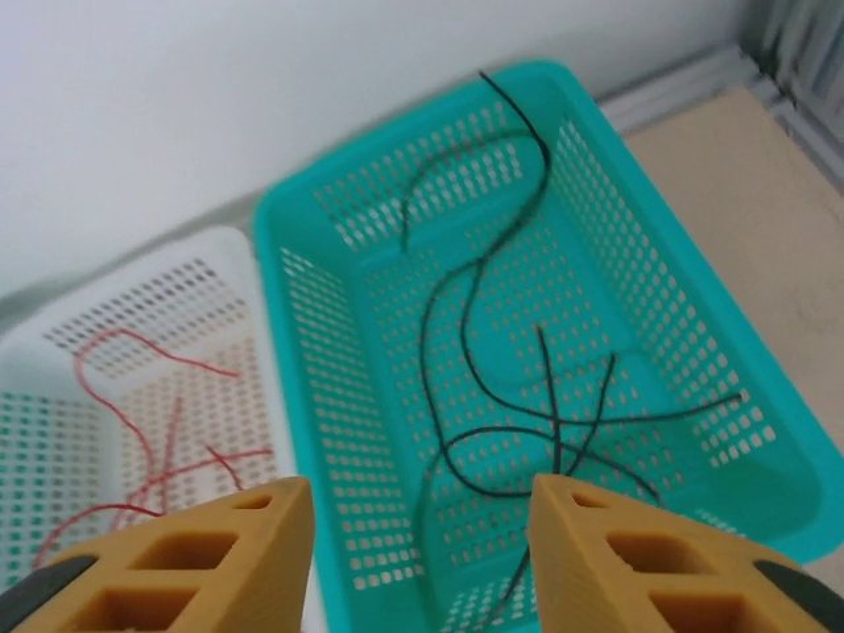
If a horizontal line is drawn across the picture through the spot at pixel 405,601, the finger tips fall above it.
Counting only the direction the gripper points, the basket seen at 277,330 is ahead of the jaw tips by 24.4 cm.
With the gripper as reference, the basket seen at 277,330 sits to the left.
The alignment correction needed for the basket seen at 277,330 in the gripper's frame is 10.1 cm left and 9.9 cm down.
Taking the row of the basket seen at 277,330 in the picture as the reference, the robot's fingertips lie below it.
